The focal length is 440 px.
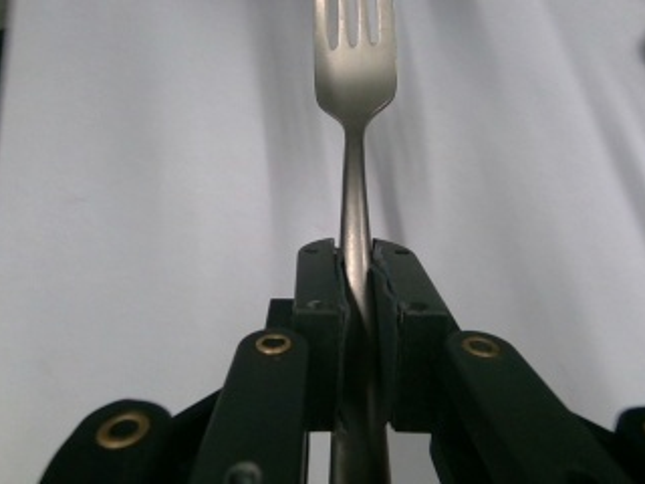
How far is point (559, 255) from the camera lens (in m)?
0.153

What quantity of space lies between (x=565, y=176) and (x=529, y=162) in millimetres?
14

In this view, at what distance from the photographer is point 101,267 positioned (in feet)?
0.475

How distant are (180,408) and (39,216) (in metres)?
0.084

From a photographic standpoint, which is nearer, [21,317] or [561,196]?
[21,317]

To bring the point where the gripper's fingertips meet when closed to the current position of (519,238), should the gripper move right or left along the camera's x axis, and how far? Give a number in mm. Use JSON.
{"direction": "right", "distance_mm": 63}

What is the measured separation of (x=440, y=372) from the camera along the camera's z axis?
6.8 cm

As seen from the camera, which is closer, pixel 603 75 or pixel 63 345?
pixel 63 345

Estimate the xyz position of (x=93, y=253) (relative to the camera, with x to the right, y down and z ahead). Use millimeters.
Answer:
(-78, 4, 146)

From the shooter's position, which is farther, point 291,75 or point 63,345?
point 291,75

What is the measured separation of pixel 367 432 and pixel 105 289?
0.104 m

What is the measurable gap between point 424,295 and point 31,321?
0.128 meters

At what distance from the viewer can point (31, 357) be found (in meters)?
0.134

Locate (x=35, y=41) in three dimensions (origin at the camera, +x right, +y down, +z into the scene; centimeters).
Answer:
(-11.9, -8.3, 17.6)

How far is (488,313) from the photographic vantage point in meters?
0.145

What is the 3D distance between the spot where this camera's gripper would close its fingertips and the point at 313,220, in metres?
0.044

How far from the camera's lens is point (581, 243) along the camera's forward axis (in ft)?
0.507

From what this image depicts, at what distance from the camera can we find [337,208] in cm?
15.5

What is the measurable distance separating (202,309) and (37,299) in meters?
0.055

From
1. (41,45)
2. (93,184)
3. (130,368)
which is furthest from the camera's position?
(41,45)

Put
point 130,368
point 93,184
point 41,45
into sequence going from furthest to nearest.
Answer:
point 41,45 > point 93,184 > point 130,368

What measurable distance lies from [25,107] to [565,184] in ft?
0.677

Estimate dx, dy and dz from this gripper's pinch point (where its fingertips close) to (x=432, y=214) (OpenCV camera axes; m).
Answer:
(0.034, -0.016, 0.043)

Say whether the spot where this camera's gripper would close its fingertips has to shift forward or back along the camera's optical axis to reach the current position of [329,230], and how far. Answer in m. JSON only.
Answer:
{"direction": "forward", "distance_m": 0.040}

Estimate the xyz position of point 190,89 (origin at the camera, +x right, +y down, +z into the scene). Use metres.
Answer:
(-0.052, -0.060, 0.171)

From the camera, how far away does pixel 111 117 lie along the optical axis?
0.541 ft

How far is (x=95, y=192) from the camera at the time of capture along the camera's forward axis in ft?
0.505
